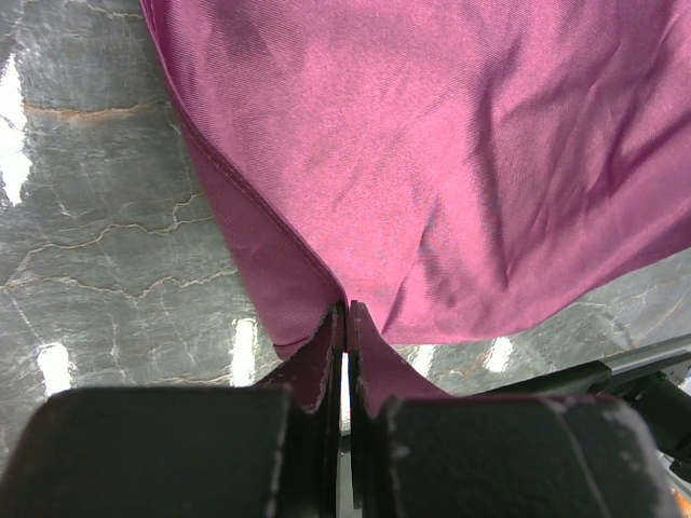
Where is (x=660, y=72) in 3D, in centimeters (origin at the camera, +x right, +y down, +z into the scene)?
(16.8, -10.2, 22.8)

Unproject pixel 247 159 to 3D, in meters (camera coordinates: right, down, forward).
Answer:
(-0.037, -0.036, 0.150)

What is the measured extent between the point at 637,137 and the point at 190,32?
24.6 cm

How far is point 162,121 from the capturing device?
0.441ft

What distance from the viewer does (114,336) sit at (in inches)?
6.47

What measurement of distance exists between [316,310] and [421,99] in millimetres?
96

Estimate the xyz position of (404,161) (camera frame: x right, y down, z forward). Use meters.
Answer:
(0.023, -0.043, 0.180)

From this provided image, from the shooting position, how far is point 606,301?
338mm

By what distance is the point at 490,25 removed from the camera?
167 millimetres

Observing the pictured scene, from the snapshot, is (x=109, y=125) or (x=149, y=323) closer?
(x=109, y=125)

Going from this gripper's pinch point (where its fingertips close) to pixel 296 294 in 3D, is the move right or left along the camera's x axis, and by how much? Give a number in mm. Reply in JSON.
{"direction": "left", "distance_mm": 21}

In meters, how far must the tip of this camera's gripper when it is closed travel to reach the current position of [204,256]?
0.061

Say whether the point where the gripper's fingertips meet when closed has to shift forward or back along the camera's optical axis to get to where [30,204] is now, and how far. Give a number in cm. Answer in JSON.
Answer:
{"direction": "back", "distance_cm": 2.0}

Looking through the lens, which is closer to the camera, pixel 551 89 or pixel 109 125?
pixel 109 125

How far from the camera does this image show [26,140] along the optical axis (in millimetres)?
121

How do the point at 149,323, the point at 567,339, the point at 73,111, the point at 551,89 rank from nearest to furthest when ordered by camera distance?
the point at 73,111 → the point at 149,323 → the point at 551,89 → the point at 567,339

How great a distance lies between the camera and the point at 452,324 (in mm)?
250

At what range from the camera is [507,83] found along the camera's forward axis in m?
0.185

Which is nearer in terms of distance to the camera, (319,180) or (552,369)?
(319,180)

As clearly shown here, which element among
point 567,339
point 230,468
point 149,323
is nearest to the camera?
point 230,468

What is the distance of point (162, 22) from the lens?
0.120m

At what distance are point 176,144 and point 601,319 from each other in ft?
1.159

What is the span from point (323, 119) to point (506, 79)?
0.088 m

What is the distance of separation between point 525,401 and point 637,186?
28.6 centimetres

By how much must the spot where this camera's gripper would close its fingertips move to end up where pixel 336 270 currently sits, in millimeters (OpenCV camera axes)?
(-5, -14, 41)

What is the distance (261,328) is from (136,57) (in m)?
0.118

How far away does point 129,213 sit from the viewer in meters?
0.144
